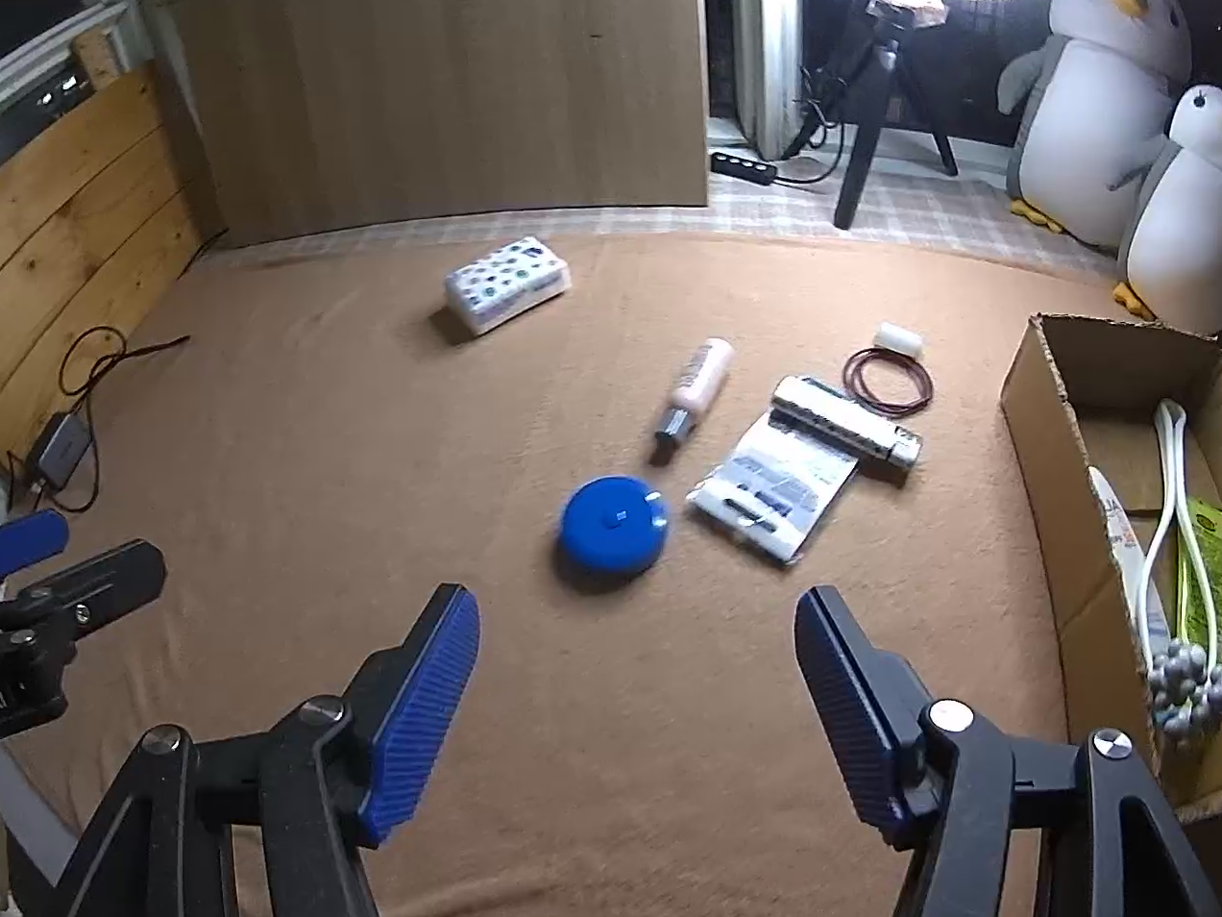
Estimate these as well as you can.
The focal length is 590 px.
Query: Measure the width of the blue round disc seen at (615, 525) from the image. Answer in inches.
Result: 2.0
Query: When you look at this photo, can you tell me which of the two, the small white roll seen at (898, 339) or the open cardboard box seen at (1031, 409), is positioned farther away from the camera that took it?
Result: small white roll
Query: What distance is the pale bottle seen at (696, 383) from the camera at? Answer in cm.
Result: 31.5
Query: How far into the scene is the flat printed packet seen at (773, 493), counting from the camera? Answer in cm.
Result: 27.9
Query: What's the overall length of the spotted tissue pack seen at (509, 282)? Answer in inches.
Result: 3.2
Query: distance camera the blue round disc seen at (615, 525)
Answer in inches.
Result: 10.6
